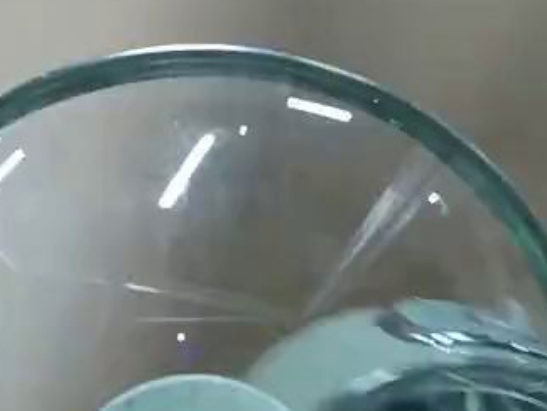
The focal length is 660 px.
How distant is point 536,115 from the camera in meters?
0.446

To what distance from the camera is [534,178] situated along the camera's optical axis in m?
0.447

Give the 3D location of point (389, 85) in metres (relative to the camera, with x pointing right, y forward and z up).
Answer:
(0.073, 0.433, 0.075)

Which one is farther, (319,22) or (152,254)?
(319,22)

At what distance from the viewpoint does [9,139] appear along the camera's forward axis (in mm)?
325

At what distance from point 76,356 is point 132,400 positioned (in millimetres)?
262

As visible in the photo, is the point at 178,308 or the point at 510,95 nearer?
the point at 178,308

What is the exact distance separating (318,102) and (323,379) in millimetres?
100

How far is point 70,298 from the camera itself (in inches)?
14.71

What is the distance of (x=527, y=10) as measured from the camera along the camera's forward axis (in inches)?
17.50

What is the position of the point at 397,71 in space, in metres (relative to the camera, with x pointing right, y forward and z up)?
(0.078, 0.434, 0.084)

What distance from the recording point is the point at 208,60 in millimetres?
197

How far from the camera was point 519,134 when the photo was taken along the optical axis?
44.5 cm

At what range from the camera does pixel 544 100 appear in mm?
447

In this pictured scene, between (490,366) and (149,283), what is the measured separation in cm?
22.2

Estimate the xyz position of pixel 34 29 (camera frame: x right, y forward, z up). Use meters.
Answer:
(-0.146, 0.405, 0.107)

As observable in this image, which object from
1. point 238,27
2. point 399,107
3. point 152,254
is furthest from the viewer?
point 238,27

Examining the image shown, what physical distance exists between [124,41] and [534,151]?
27.4cm

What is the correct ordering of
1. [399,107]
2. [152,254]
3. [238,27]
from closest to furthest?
[399,107] → [152,254] → [238,27]

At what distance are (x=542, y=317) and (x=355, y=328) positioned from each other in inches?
2.50

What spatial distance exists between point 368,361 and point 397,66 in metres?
0.253

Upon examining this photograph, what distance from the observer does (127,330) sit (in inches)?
15.38

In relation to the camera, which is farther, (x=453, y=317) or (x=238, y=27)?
(x=238, y=27)
